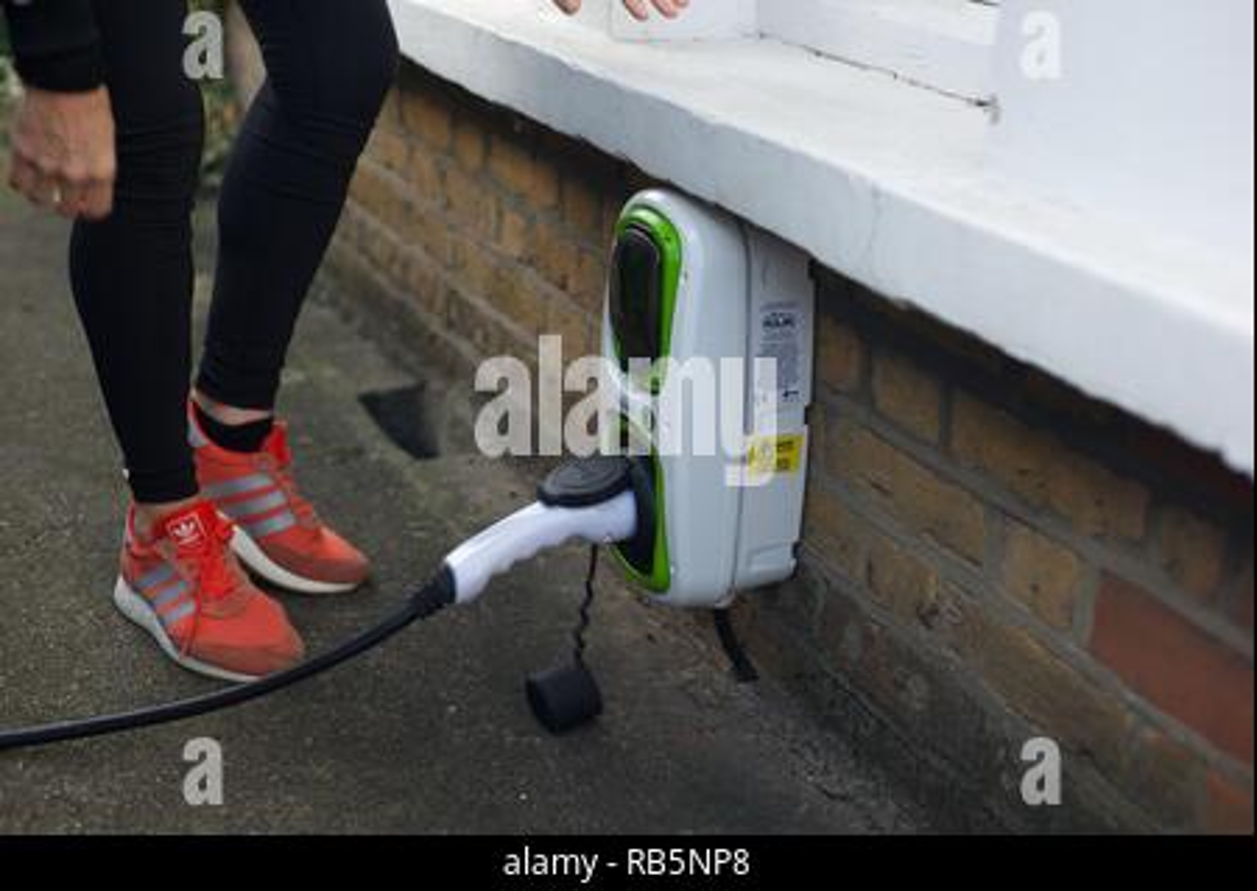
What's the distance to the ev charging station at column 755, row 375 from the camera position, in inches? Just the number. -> 101.6
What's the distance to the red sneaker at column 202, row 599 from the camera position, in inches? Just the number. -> 109.2
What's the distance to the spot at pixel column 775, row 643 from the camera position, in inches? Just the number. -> 109.3
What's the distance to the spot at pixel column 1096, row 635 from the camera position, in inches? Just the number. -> 90.1
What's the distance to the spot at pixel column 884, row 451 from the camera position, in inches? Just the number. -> 100.6
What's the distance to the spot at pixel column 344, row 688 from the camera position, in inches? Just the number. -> 108.8
